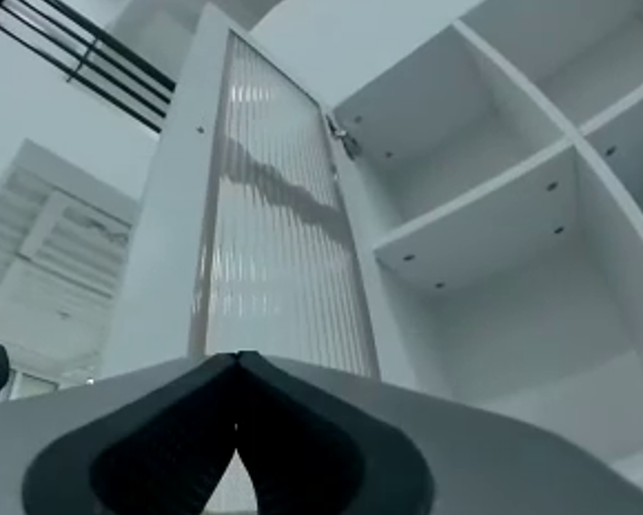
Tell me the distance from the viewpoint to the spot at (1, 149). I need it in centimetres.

The distance from the camera to the spot at (1, 149) is 83.8 cm.

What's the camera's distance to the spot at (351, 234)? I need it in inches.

Seen from the camera, the spot at (351, 234) lies at a depth of 16.8 in.

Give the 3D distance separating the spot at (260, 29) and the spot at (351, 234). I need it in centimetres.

distance from the spot at (260, 29) to the spot at (351, 234) is roughly 200.1 cm

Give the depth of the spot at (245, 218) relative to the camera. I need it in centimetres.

Looking through the camera, the spot at (245, 218) is about 26.9 cm away.

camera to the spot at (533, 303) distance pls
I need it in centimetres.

The spot at (533, 303) appears at a camera distance of 50.7 cm.

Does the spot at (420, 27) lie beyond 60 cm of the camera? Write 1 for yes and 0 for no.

1

